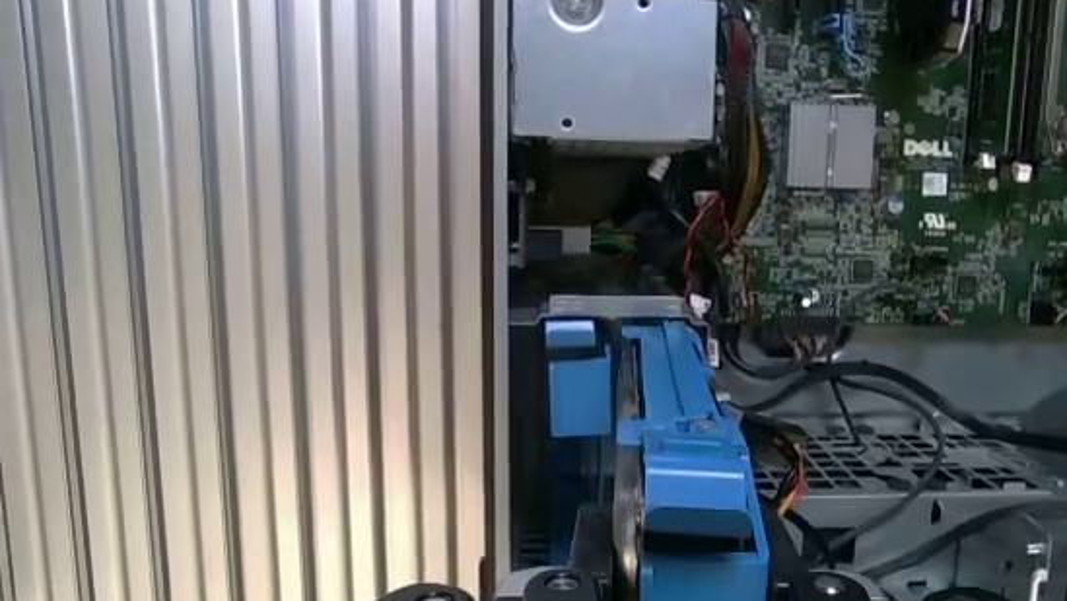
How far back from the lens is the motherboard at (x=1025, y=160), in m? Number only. 0.386
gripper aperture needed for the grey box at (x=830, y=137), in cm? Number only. 4.4
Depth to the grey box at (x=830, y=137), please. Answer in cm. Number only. 38.0
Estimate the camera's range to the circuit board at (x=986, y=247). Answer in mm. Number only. 407
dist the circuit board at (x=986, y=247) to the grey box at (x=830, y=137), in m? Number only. 0.108
